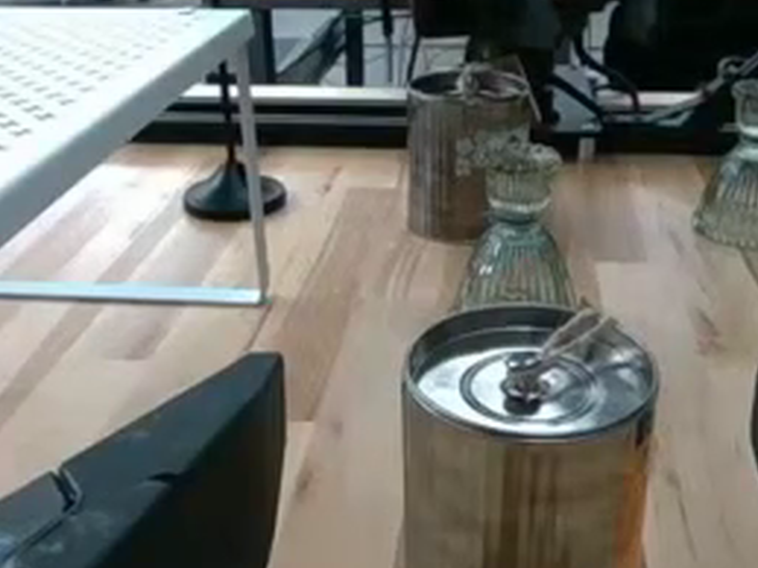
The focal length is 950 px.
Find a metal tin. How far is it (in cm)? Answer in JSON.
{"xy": [531, 446], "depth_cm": 25.6}
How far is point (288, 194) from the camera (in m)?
0.62
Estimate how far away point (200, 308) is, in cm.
48.0
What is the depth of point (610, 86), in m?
0.76
